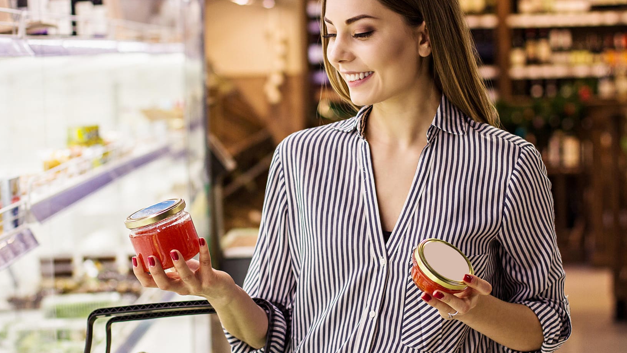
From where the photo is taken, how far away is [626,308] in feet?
16.9

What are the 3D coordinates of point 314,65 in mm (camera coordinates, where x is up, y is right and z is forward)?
(1226, 8, 7943)

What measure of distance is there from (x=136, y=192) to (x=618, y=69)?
613 centimetres

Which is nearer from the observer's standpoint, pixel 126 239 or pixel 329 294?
pixel 329 294

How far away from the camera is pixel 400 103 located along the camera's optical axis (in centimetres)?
138

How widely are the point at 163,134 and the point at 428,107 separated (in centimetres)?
192

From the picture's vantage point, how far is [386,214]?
134 cm

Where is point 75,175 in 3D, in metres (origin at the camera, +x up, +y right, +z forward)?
(0.00, -0.66, 1.99)

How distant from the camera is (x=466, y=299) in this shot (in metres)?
1.09

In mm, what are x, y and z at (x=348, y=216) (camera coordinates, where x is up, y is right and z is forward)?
(-75, 64, 1334)

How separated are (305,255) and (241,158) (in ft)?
10.1

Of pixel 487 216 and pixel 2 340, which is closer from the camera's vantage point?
pixel 487 216

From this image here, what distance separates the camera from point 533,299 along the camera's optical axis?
1332 mm

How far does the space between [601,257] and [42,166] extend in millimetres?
5757

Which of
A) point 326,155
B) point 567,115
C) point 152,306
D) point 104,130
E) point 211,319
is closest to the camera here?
point 152,306

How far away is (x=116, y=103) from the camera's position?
11.0 feet

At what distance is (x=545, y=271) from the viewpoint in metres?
1.32

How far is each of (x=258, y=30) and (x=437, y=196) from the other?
18.1 ft

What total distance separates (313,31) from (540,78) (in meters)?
2.56

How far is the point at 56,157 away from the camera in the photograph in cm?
198

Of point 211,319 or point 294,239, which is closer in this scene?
point 294,239

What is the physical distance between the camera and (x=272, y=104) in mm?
6766

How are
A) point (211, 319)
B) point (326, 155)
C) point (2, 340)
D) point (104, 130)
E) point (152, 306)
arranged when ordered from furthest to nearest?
point (104, 130)
point (211, 319)
point (2, 340)
point (326, 155)
point (152, 306)
